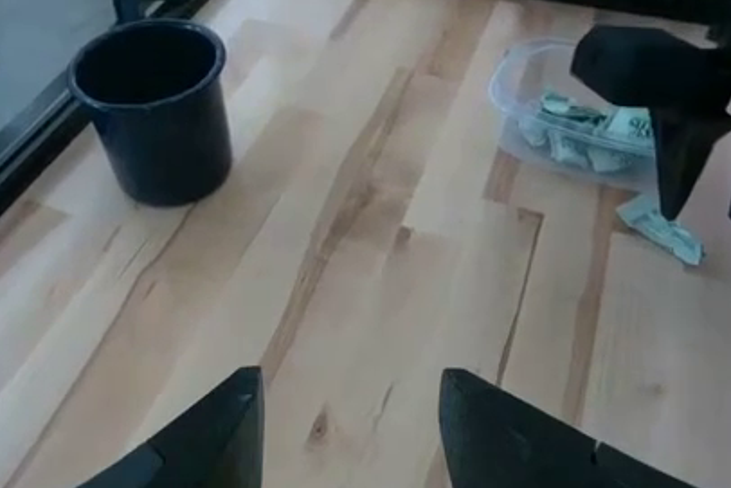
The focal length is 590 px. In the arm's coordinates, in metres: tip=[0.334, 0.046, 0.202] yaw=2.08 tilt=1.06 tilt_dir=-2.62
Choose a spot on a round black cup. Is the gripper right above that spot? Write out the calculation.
Round black cup: pixel (152, 108)
Spot straight below the gripper: below the image
Offset right in the image ≈ -0.102 m
Offset up in the image ≈ 0.253 m
Image right, in the arm's axes = (cos(yaw), sin(yaw)) = (cos(2.08), sin(2.08)) = (-0.487, 0.873)
Image up, in the arm's axes = (-sin(yaw), cos(yaw)) = (-0.873, -0.487)
Move = offset right * image right + offset up * image up = -0.102 * (-0.487, 0.873) + 0.253 * (-0.873, -0.487) = (-0.171, -0.212) m
Target = tip + move = (0.334, 0.046) + (-0.171, -0.212) = (0.163, -0.166) m
Length of the move = sqrt((-0.171)^2 + (-0.212)^2) = 0.272 m
Lined up (within 0.02 m)? 0.272 >= 0.02, so no
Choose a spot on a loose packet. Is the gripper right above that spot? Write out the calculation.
Loose packet: pixel (661, 229)
Spot straight below the gripper: below the image
Offset right in the image ≈ 0.219 m
Offset up in the image ≈ 0.217 m
Image right, in the arm's axes = (cos(yaw), sin(yaw)) = (cos(2.08), sin(2.08)) = (-0.487, 0.873)
Image up, in the arm's axes = (-sin(yaw), cos(yaw)) = (-0.873, -0.487)
Move = offset right * image right + offset up * image up = 0.219 * (-0.487, 0.873) + 0.217 * (-0.873, -0.487) = (-0.296, 0.086) m
Target = tip + move = (0.334, 0.046) + (-0.296, 0.086) = (0.038, 0.132) m
Length of the move = sqrt((-0.296)^2 + 0.086^2) = 0.308 m
Lined up (within 0.02 m)? 0.308 >= 0.02, so no
